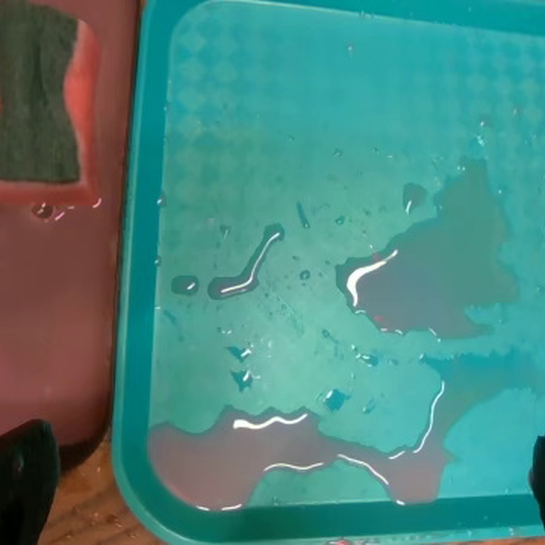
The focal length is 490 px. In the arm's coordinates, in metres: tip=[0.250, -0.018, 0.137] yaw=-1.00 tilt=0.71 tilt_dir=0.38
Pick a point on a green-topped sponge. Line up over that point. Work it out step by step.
Green-topped sponge: pixel (31, 99)
Where the gripper would land: (243, 415)
Error right in the image ≈ -0.103 m
Error up in the image ≈ 0.138 m
Image right, in the arm's axes = (cos(yaw), sin(yaw)) = (cos(-1.00), sin(-1.00)) = (0.540, -0.841)
Image up, in the arm's axes = (-sin(yaw), cos(yaw)) = (0.841, 0.540)
Move = error right × image right + error up × image up = -0.103 × (0.540, -0.841) + 0.138 × (0.841, 0.540) = (0.060, 0.161) m
Target = tip + move = (0.250, -0.018) + (0.060, 0.161) = (0.310, 0.143) m
Length of the move = √(0.060² + 0.161²) = 0.172 m
Lined up before moving (within 0.02 m)? 0.172 ≥ 0.02, so no
